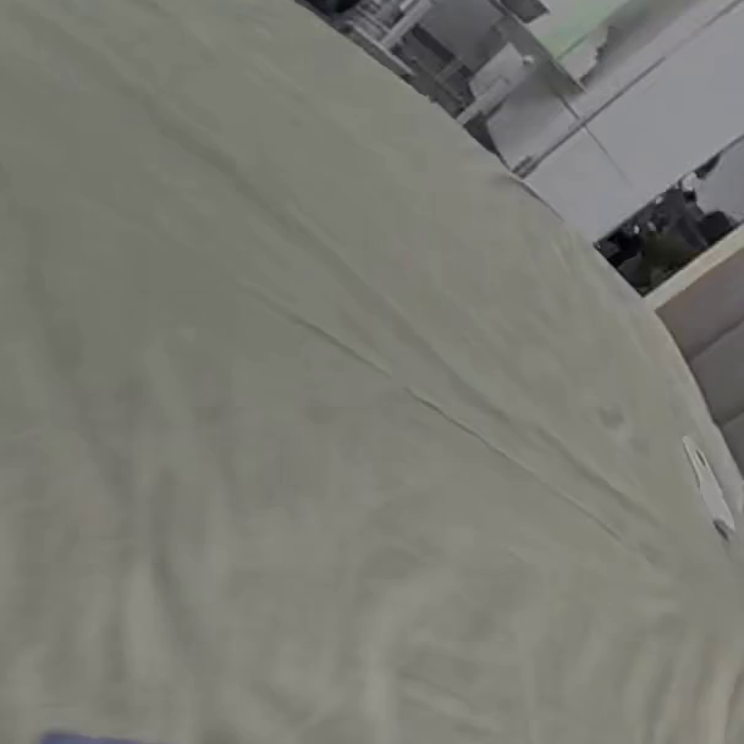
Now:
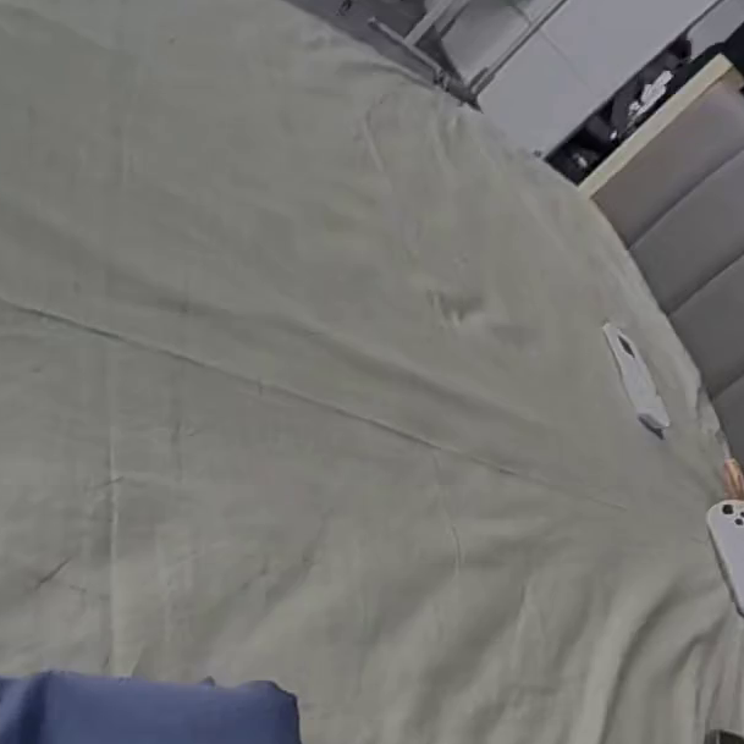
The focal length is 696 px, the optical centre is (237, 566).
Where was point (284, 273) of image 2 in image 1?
[534, 390]
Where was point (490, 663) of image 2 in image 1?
[673, 707]
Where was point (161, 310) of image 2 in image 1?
[492, 417]
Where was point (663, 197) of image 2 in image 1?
[721, 321]
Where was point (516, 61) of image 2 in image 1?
[560, 154]
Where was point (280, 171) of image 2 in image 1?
[504, 293]
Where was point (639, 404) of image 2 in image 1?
[714, 511]
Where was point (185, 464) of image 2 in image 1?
[533, 544]
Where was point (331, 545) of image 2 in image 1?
[600, 613]
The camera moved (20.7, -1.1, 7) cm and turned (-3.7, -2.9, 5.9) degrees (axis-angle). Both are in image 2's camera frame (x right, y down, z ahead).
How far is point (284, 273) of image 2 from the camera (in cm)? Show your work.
Match in image 1: (534, 390)
Lens distortion: too large to triangulate
Depth: about 40.2 cm
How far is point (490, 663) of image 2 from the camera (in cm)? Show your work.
Match in image 1: (673, 707)
Lens distortion: too large to triangulate
Depth: about 34.7 cm
